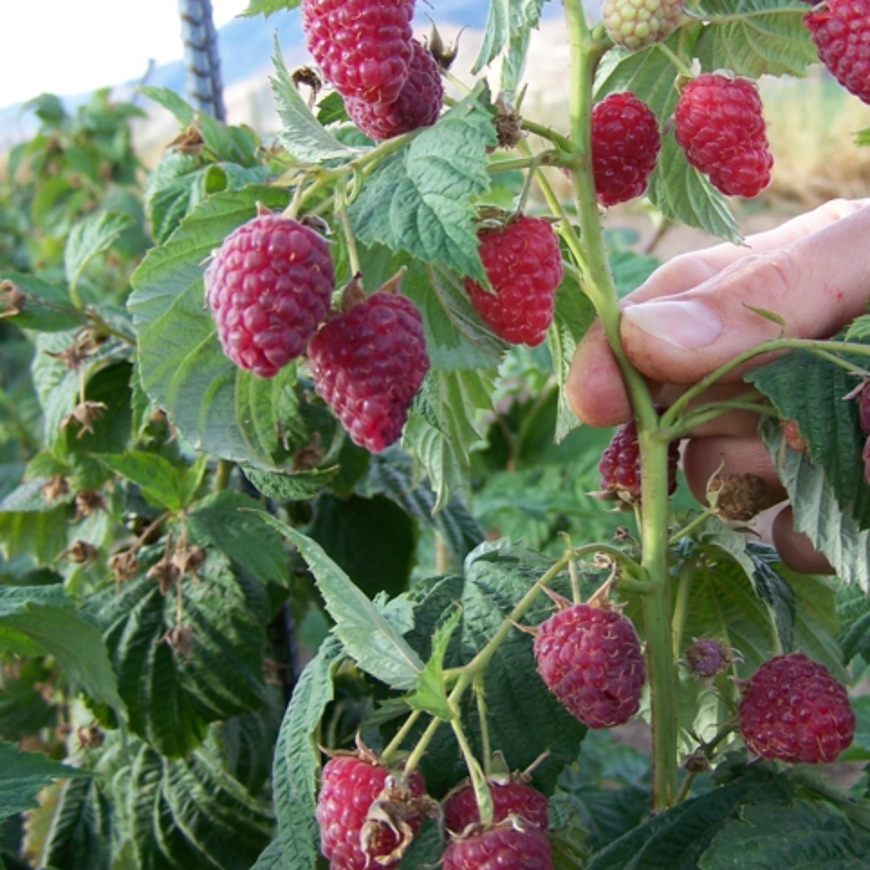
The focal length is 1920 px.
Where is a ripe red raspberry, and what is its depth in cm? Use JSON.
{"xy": [269, 291], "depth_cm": 29.4}
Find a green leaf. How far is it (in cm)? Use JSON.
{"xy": [194, 342], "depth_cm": 33.7}
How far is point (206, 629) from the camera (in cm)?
48.8
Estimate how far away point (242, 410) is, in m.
0.35
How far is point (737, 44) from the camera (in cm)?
38.2
